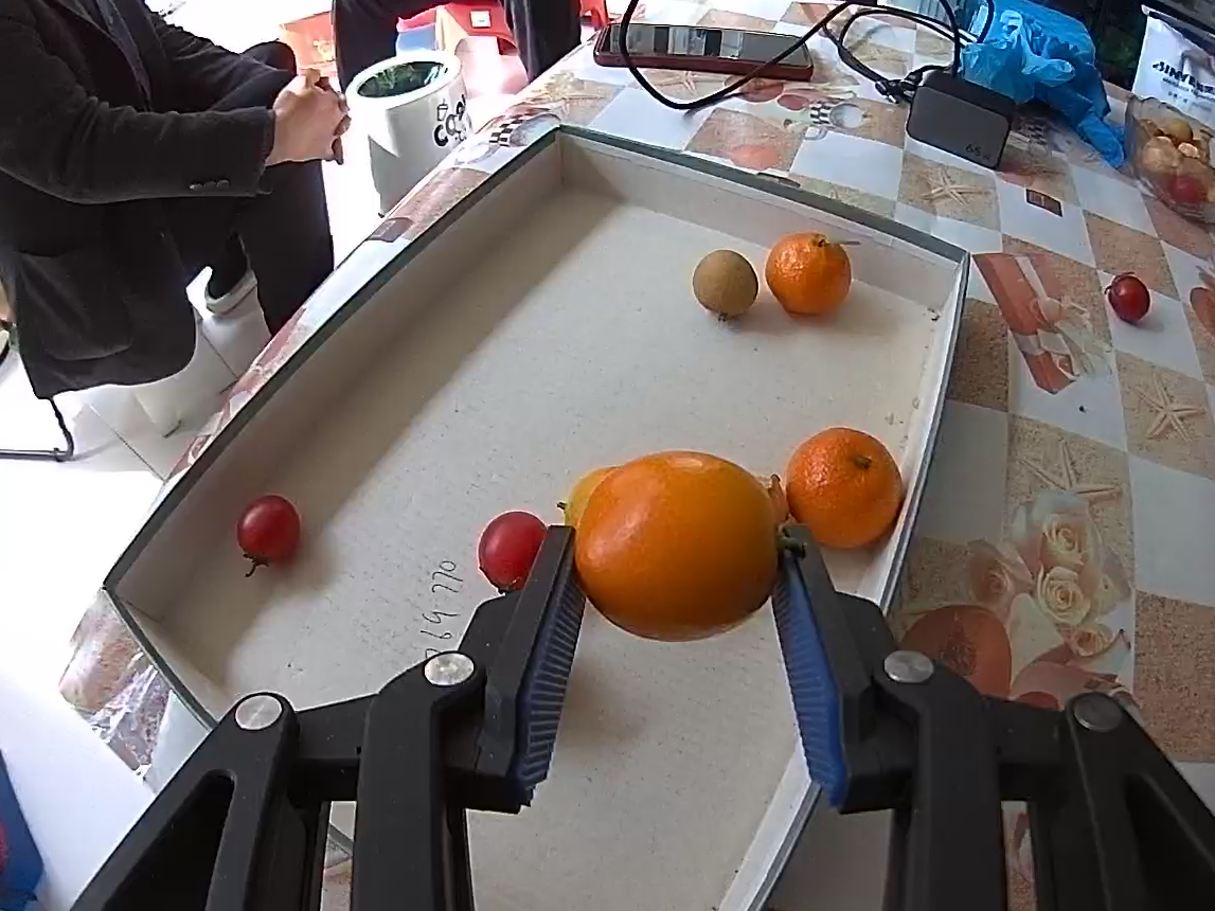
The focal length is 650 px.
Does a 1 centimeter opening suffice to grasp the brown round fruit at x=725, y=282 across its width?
no

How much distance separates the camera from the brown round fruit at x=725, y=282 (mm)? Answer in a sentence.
From where the picture was taken, the brown round fruit at x=725, y=282 is about 254 millimeters away.

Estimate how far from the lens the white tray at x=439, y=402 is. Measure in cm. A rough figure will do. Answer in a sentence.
The range from the camera to the white tray at x=439, y=402 is 23 centimeters.

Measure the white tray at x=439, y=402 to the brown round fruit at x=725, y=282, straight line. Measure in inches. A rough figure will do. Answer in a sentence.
The white tray at x=439, y=402 and the brown round fruit at x=725, y=282 are 5 inches apart.

